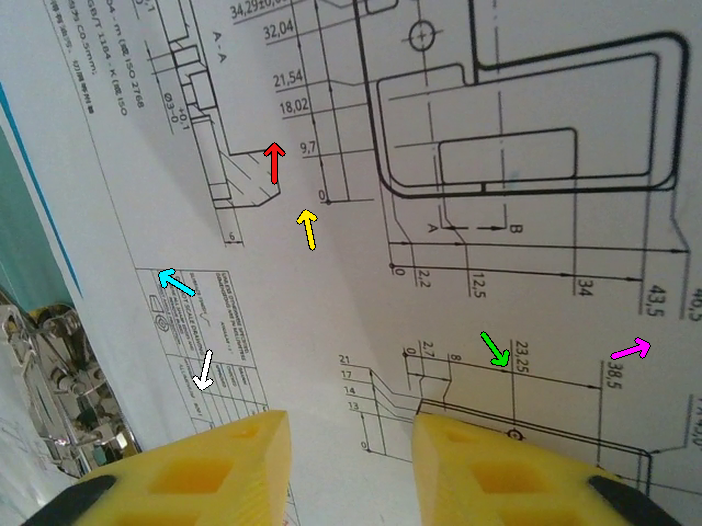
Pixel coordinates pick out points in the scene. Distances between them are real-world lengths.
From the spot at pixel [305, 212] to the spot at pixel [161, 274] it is 54 mm.
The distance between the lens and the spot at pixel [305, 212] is 83 mm.
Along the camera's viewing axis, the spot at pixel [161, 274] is 115 mm out.
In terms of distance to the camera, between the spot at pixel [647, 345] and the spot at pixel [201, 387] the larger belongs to the spot at pixel [201, 387].
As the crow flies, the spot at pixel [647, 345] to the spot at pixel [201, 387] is 107 mm.
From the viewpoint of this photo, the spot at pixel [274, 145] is 81 mm away.
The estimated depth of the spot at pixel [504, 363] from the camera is 75 mm.
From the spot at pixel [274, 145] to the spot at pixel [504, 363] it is 57 mm.
